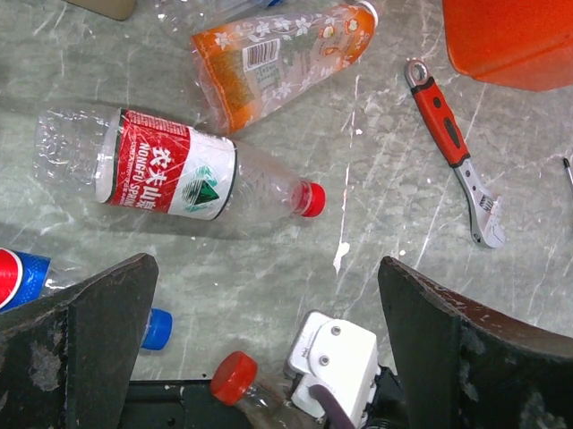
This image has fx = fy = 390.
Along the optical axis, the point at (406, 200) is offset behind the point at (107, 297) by 13.1 in.
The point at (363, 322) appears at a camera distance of 15.9 in.
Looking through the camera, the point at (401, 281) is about 4.8 in away.
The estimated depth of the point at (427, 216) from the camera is 17.9 in.
